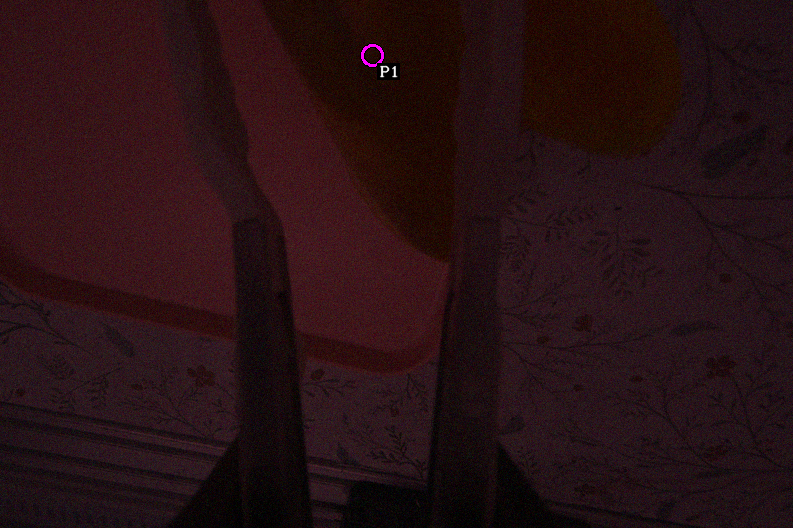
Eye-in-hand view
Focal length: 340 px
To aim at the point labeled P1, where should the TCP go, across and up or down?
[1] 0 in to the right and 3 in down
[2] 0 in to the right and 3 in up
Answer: [2]
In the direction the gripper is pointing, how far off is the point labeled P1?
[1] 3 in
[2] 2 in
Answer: [2]
